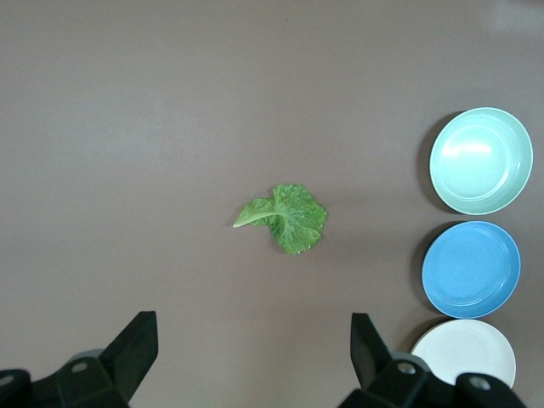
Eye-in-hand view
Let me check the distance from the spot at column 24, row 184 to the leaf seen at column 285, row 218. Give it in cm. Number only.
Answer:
48.1
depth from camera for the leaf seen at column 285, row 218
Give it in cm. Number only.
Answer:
60.8
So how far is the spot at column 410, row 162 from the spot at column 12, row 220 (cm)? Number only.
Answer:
75.4
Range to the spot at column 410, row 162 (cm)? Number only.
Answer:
62.7
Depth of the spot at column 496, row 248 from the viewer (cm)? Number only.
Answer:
65.2
